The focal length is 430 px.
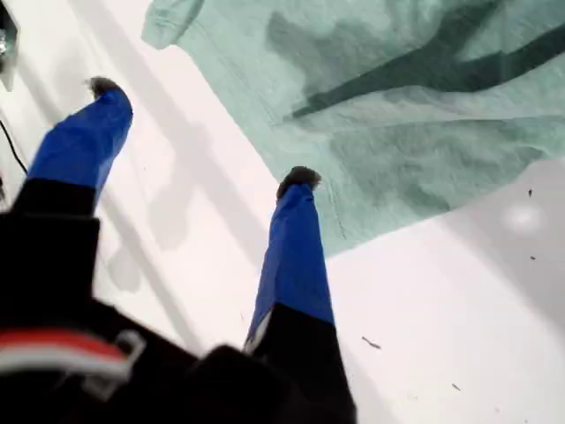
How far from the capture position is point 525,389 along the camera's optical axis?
0.187 meters

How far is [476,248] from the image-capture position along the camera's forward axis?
0.176 metres

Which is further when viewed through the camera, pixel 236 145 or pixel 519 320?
pixel 236 145

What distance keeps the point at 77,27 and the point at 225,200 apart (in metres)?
0.208

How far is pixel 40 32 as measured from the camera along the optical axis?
42.2cm

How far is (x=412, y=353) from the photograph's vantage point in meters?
0.218

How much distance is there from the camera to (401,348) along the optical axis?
22.1cm

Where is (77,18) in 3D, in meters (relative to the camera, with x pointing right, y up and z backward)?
(-0.167, 0.161, -0.361)

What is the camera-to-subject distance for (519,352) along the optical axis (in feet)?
0.599

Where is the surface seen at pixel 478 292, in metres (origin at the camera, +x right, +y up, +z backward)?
(0.083, -0.034, -0.183)

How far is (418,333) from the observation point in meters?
0.211

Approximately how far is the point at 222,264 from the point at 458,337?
0.598 ft

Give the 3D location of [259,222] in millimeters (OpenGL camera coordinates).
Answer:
(-13, -6, -281)

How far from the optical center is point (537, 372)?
181 mm

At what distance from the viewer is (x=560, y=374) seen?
0.175 meters

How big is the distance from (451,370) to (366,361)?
0.154 feet

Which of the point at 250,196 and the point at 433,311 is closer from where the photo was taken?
the point at 433,311

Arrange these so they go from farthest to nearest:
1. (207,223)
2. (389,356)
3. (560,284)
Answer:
(207,223), (389,356), (560,284)

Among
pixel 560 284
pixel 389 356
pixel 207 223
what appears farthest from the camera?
pixel 207 223

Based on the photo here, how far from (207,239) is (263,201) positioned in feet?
0.264

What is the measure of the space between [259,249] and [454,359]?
13.5 cm

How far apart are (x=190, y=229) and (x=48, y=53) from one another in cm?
23.8
